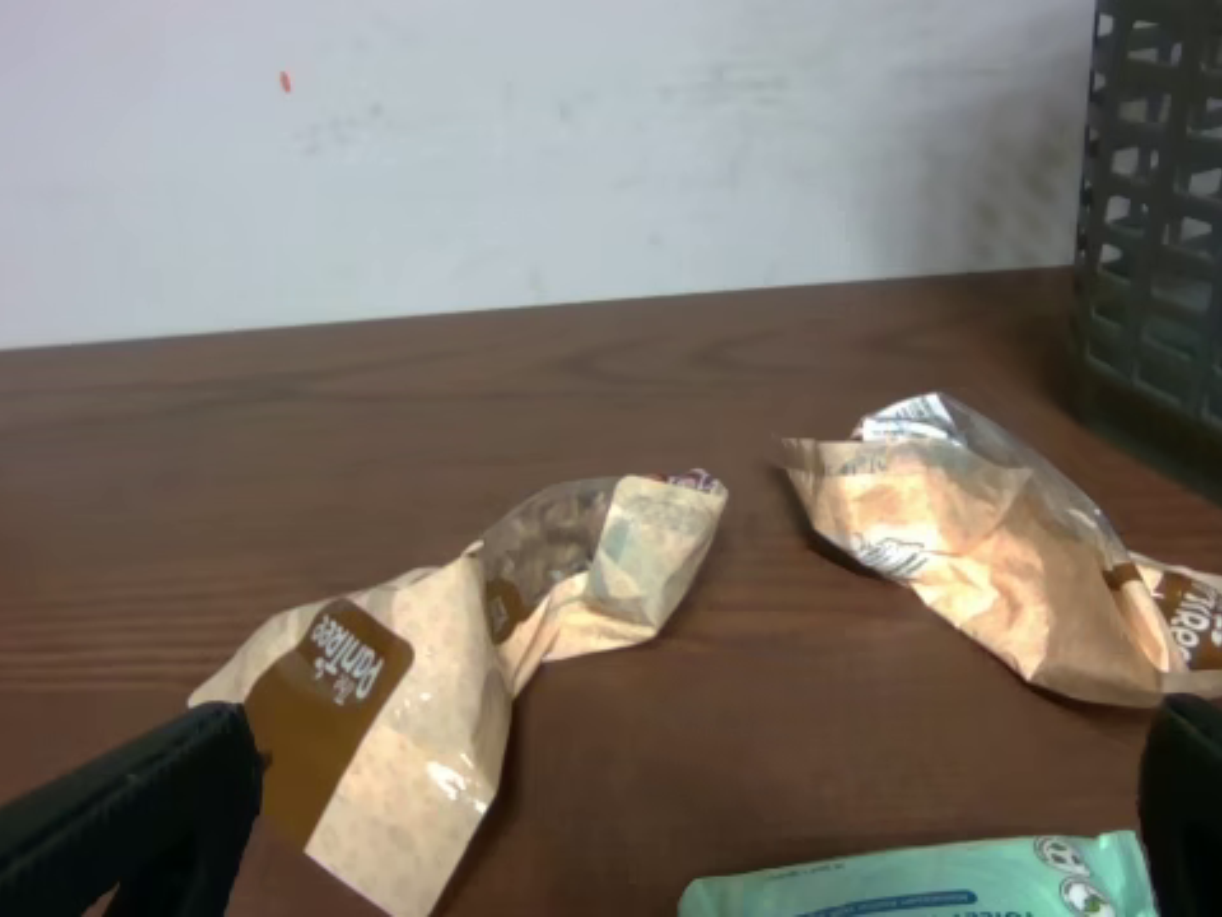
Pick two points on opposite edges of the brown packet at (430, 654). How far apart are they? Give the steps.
Physical size ≈ 14.8 cm
Endpoints: (285, 834), (571, 482)
Apparent size = sqrt((571 - 285)^2 + (834 - 482)^2) = 454 px
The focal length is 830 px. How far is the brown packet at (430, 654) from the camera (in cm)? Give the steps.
Distance from the camera = focal length * physical size / apparent size = 830 * 14.8 / 454 = 27.1 cm
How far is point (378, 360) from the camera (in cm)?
56.1
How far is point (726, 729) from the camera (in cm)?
29.3
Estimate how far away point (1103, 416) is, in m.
0.42
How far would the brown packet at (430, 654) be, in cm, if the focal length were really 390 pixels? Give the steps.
Distance from the camera = focal length * physical size / apparent size = 390 * 14.8 / 454 = 12.7 cm
